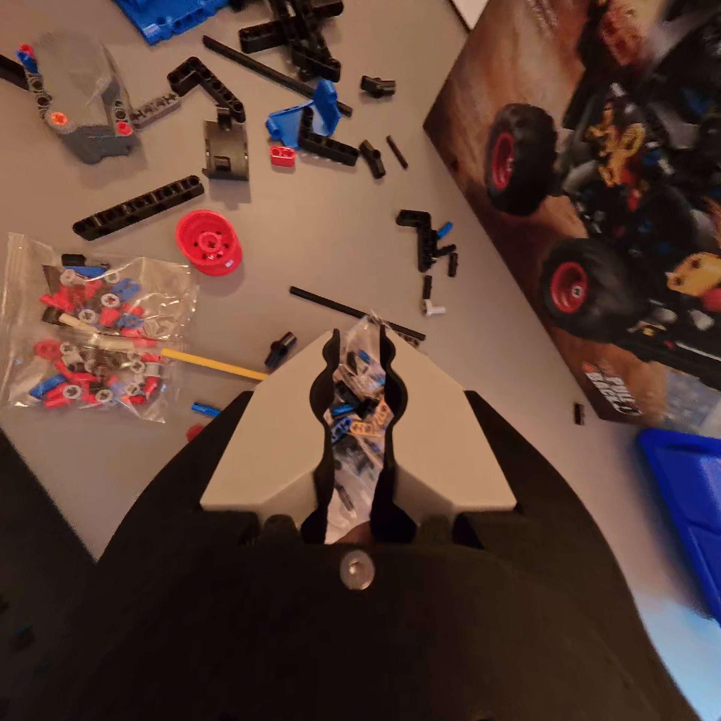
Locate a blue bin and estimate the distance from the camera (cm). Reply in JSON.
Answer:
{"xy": [687, 507], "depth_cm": 21.7}

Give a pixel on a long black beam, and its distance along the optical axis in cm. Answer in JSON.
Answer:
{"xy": [136, 208], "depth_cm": 16.9}

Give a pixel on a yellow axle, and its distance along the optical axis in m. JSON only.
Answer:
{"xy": [214, 365], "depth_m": 0.175}

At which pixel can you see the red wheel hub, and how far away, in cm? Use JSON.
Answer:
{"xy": [208, 242], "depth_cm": 17.4}

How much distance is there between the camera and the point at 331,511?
189mm

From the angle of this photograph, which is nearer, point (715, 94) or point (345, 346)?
point (715, 94)

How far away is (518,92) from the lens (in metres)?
0.15

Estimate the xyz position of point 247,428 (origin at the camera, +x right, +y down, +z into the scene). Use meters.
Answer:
(-0.030, 0.018, 0.080)

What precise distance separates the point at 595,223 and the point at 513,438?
0.489 ft

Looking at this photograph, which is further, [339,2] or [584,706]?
[339,2]

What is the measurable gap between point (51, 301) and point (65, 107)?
0.10m

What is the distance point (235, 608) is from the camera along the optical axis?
0.04 m

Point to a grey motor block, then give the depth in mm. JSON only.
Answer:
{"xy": [82, 116], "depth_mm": 150}

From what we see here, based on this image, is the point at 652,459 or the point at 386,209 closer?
the point at 386,209

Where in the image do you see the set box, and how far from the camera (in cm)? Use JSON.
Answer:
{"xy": [585, 194], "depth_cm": 15.6}

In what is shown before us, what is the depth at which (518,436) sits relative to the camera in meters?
0.08

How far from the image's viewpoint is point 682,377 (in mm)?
168

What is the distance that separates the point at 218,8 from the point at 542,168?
220 mm

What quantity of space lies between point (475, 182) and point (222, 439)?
0.22m

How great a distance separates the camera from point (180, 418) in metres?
0.18

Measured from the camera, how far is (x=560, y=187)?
6.43 inches

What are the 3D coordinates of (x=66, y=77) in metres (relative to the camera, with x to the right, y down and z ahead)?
(-0.144, -0.139, 0.148)

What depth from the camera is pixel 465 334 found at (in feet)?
0.72
